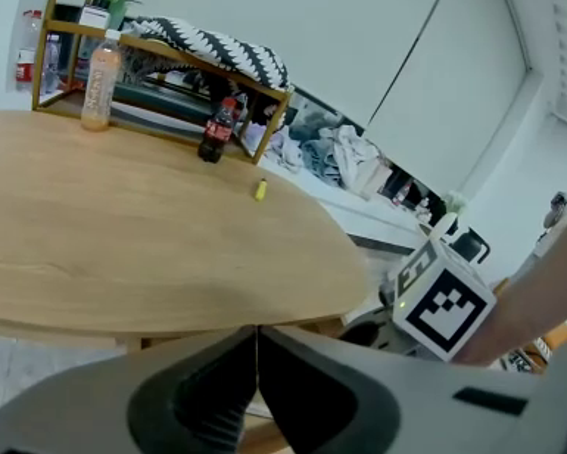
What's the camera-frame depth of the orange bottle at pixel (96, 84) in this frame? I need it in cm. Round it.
31cm
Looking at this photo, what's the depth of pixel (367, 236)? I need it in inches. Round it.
69in
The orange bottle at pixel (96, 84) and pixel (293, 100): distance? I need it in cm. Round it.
115cm
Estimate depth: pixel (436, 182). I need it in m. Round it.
1.99m
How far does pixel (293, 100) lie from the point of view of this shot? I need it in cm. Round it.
125cm
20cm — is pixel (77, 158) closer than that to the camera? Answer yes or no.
no
